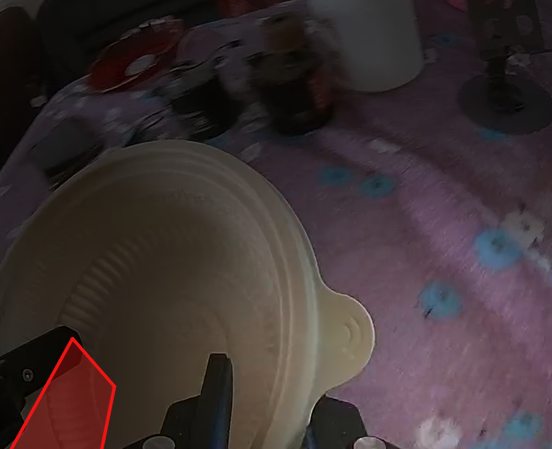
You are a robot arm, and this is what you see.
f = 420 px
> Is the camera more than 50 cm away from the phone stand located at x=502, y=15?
No
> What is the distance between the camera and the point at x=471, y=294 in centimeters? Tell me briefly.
The camera is 20.5 cm from the point at x=471, y=294.
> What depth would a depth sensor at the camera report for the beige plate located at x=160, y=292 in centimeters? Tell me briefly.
Its depth is about 16.2 cm.
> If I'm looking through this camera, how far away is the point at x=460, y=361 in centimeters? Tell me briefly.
Approximately 18.6 cm.
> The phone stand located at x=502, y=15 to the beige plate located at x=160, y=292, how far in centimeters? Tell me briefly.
28.1 cm
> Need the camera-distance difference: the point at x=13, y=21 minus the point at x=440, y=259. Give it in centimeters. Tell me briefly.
The gap is 115.8 cm.
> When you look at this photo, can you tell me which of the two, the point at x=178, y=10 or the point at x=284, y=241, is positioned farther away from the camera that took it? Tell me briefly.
The point at x=178, y=10 is the more distant one.
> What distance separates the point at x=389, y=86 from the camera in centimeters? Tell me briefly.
It's 33.0 cm away.
